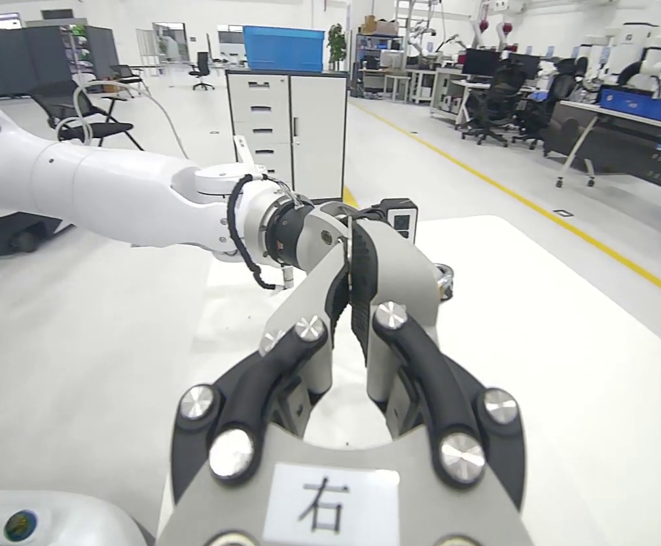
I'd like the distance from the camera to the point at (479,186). The depth is 2.68 m.
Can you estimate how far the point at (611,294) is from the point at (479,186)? The distance is about 1.47 m.
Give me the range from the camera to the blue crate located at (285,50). That's 1.74 m.
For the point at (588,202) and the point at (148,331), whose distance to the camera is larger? the point at (588,202)
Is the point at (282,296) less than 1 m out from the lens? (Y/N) Y.
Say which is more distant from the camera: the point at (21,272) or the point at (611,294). the point at (21,272)
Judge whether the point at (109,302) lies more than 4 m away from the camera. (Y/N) N.
